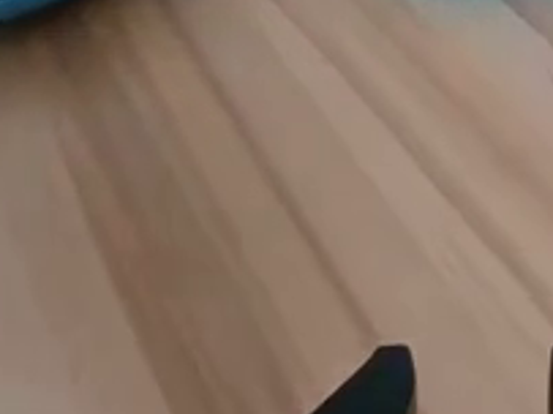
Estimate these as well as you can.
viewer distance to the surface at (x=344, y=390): 9.1 cm
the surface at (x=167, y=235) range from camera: 24.9 cm
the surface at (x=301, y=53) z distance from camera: 28.0 cm
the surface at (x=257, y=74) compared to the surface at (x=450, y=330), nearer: the surface at (x=450, y=330)
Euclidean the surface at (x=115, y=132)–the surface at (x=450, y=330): 12.3 cm
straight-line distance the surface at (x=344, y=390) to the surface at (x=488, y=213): 14.8 cm
